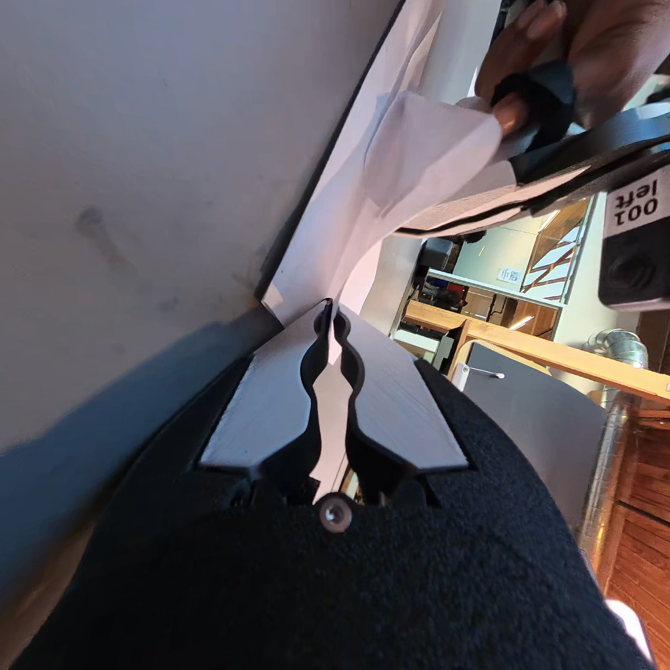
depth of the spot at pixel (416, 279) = 71.4cm
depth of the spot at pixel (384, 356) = 9.8cm
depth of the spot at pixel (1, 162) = 3.5cm
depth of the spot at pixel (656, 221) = 15.9cm
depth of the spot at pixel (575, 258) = 386.7cm
